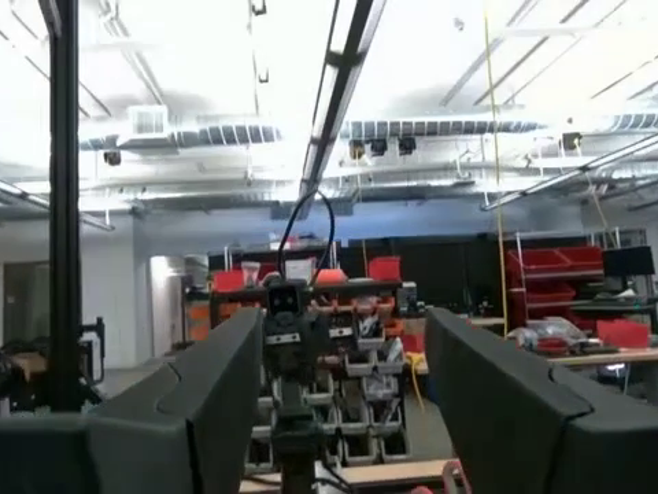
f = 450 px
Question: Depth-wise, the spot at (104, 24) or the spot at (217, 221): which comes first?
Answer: The spot at (104, 24) sits closer.

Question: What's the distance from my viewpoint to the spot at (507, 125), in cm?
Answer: Depth: 447 centimetres.

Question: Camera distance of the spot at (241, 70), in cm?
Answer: About 367 centimetres.

